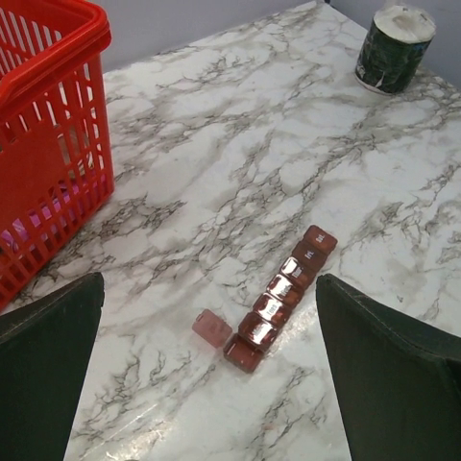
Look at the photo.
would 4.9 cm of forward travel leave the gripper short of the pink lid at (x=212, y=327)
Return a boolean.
true
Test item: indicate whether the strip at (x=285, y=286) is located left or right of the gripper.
right
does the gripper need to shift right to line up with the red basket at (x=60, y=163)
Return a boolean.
false
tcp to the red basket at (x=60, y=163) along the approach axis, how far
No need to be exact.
22 cm
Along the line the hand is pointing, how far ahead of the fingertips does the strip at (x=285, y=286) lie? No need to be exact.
15 cm
